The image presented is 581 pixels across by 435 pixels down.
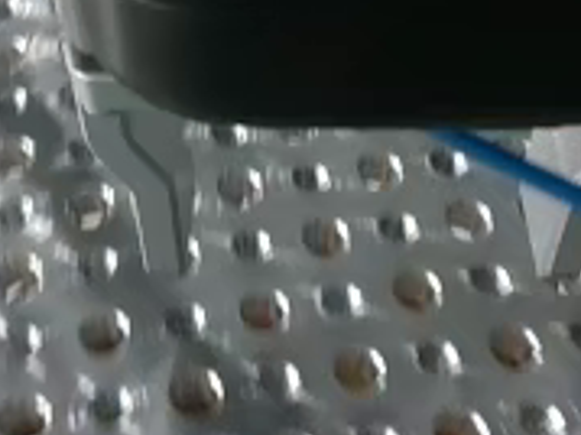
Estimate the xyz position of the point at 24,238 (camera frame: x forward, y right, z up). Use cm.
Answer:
(18.3, -4.9, -0.4)

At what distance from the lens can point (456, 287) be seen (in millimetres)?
182

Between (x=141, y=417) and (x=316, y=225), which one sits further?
(x=316, y=225)

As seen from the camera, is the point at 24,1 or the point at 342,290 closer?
the point at 342,290

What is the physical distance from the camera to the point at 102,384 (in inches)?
6.59

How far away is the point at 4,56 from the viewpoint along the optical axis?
0.21 metres

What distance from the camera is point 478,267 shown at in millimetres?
184

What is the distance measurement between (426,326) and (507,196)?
0.03 m

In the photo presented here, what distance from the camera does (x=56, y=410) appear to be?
6.46 inches

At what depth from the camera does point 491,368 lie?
173mm

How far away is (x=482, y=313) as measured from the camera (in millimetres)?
179

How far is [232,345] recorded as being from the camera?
0.17 metres

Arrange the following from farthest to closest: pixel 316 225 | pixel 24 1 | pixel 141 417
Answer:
pixel 24 1, pixel 316 225, pixel 141 417

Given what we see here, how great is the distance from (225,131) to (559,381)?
0.264ft

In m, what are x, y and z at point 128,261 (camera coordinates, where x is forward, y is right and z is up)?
(0.181, -0.030, -0.008)

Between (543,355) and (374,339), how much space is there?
3.0cm

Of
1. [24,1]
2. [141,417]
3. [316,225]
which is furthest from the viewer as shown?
[24,1]

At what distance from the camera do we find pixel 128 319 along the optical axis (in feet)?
0.57

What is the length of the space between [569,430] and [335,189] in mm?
62

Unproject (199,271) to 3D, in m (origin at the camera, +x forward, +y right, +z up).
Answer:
(0.181, -0.017, -0.010)

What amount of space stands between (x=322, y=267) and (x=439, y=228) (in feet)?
0.08
